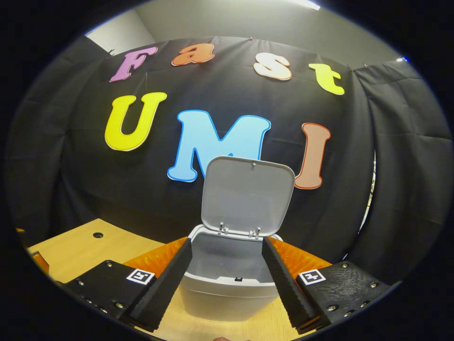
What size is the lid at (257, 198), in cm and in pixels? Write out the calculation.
Real size ≈ 18.5 cm
Edges: (203, 191), (289, 203)
Size in the image = √((289 - 203)² + (203 - 191)²) = 87 px
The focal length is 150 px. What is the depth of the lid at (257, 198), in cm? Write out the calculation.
Distance = focal length × real size / size in the image = 150 × 18.5 / 87 = 31.9 cm
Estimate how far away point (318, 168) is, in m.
0.52
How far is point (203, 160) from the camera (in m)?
0.49
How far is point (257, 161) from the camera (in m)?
0.28
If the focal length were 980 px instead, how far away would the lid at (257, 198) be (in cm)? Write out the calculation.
Distance = focal length × real size / size in the image = 980 × 18.5 / 87 = 208.4 cm
